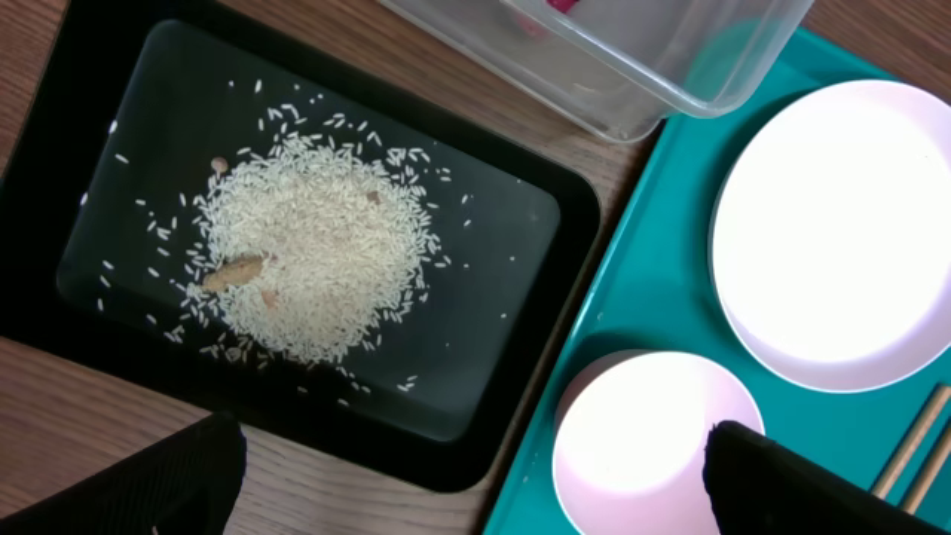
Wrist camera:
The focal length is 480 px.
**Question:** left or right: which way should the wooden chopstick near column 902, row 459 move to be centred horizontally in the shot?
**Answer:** left

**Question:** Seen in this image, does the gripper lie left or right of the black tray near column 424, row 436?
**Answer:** right

